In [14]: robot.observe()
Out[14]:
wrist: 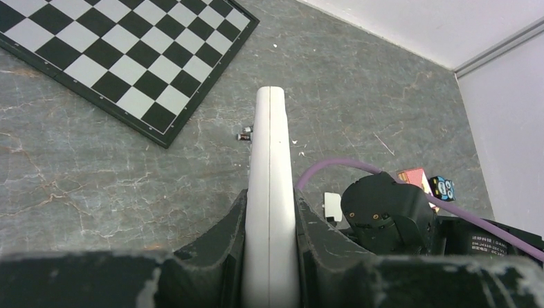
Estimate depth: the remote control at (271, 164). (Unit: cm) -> 11.9
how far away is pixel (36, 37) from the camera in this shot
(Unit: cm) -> 37.5
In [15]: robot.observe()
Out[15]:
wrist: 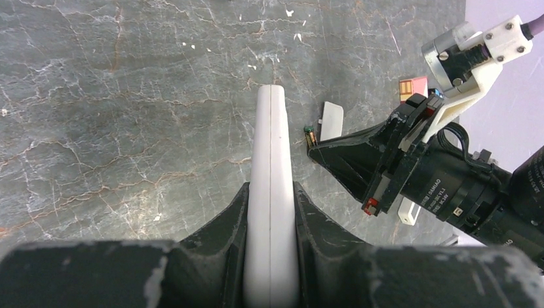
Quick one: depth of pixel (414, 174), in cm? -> 21.8
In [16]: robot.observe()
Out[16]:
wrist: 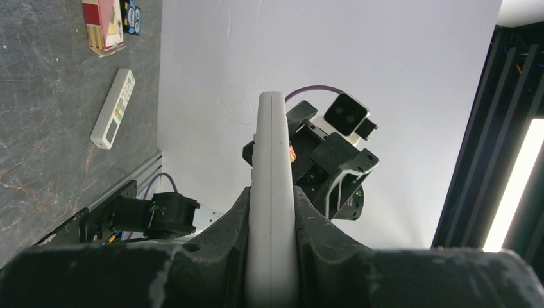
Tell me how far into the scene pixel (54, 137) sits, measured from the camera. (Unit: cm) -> 34.2
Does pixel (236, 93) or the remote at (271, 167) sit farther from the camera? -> pixel (236, 93)
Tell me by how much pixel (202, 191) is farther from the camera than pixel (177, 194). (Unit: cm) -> 32.8
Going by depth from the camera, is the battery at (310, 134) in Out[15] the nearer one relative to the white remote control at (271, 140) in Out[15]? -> no
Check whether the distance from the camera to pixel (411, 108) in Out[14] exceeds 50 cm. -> yes
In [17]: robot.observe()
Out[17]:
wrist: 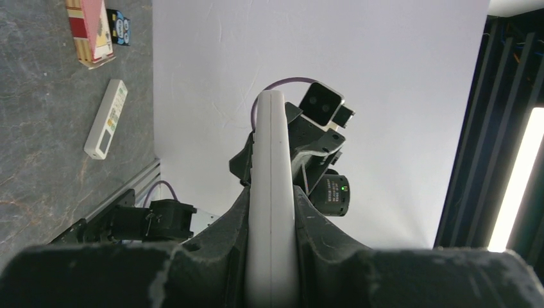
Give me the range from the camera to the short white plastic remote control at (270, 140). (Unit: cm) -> 12.7
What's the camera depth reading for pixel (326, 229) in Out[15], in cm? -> 8.6
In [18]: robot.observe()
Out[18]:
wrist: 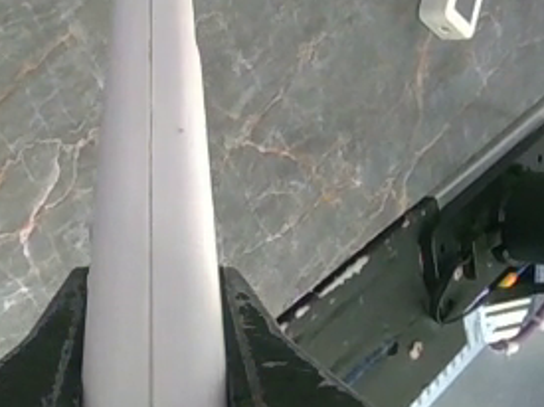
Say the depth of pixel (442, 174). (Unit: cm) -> 55.1
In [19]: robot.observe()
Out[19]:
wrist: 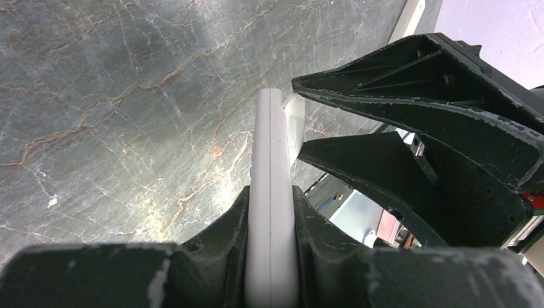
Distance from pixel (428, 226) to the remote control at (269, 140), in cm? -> 9.9
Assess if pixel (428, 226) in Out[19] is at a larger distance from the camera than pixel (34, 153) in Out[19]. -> yes
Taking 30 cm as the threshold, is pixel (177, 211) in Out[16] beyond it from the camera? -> yes
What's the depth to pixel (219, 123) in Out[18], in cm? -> 39.0
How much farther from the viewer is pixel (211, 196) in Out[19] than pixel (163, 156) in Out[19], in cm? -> 5.1
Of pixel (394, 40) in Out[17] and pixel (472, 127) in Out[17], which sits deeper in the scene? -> pixel (472, 127) in Out[17]
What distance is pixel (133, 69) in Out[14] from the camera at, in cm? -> 41.9
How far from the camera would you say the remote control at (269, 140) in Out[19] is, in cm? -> 12.8
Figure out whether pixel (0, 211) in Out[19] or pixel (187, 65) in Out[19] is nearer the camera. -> pixel (0, 211) in Out[19]
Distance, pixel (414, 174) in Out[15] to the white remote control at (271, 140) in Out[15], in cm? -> 14.6
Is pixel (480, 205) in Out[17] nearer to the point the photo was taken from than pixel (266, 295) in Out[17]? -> no
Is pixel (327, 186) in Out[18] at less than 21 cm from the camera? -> no
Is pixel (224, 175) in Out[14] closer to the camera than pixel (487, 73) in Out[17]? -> yes
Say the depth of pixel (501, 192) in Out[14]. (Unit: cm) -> 77.6
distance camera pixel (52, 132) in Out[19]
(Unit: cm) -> 12.8
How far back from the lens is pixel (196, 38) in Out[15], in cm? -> 22.0
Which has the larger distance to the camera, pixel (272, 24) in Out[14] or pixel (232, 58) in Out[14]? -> pixel (272, 24) in Out[14]
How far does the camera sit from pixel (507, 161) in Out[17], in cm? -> 196.1
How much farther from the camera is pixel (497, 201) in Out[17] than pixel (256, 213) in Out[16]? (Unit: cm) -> 194.1
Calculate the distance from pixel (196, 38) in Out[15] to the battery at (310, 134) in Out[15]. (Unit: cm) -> 15.2
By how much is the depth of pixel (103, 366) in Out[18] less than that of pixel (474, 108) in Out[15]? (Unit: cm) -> 59.1
